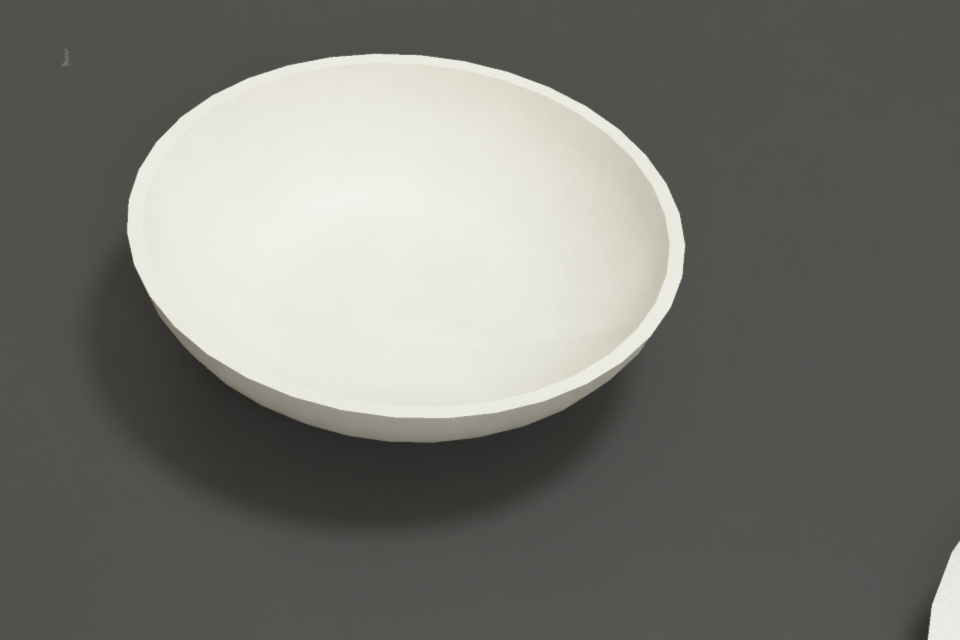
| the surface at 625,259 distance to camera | 559 mm. |
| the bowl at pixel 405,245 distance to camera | 574 mm. |
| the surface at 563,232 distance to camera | 572 mm. |
